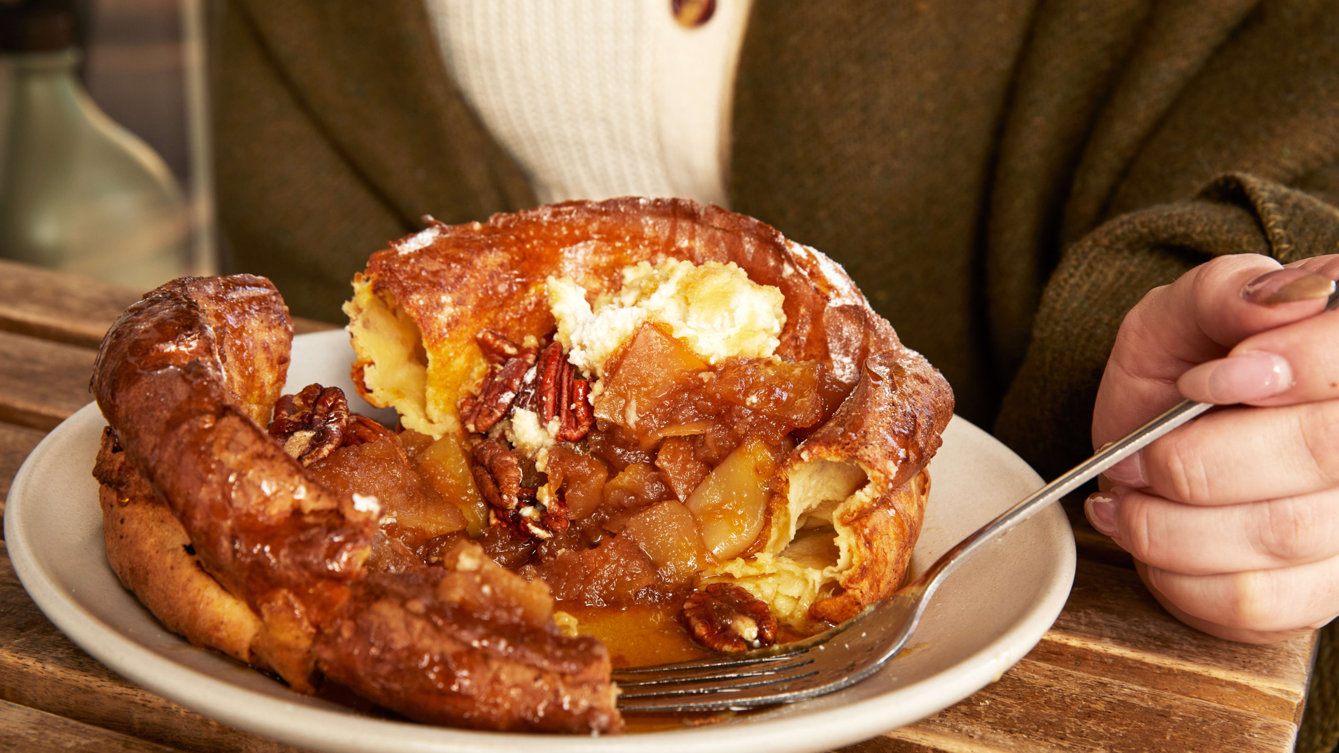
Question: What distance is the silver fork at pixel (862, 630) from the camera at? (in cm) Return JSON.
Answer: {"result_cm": 28.1}

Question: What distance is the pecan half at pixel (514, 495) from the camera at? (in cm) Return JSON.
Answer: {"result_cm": 31.5}

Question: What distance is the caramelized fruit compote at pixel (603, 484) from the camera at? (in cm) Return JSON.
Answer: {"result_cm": 31.7}

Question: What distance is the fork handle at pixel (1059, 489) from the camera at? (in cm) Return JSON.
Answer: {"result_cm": 28.8}

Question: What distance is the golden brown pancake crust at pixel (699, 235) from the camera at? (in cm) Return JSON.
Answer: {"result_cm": 34.6}

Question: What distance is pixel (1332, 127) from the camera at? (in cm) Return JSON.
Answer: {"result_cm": 43.6}

